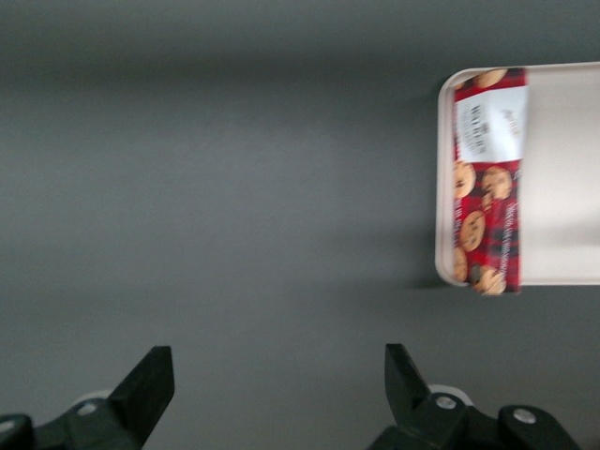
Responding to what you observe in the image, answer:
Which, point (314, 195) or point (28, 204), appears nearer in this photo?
point (314, 195)

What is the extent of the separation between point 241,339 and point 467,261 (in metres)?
0.322

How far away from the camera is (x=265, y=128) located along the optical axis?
1.534ft

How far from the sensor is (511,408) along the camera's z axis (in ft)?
0.329

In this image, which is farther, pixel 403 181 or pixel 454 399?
pixel 403 181

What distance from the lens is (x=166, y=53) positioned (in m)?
0.463

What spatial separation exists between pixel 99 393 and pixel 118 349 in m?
0.081

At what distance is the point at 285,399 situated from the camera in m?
0.529

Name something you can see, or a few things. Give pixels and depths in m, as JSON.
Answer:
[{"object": "box", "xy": [487, 183], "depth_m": 0.423}]

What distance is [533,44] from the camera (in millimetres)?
427

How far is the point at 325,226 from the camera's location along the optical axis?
482mm

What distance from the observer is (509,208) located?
1.354 feet

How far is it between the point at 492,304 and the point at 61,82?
64.4 centimetres

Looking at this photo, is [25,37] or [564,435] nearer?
[564,435]

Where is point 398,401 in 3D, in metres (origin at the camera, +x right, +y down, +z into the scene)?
(0.033, 0.059, 0.123)

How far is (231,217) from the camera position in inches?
19.30

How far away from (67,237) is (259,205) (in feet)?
0.923

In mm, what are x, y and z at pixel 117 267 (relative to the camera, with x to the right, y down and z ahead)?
(-263, 54, 515)
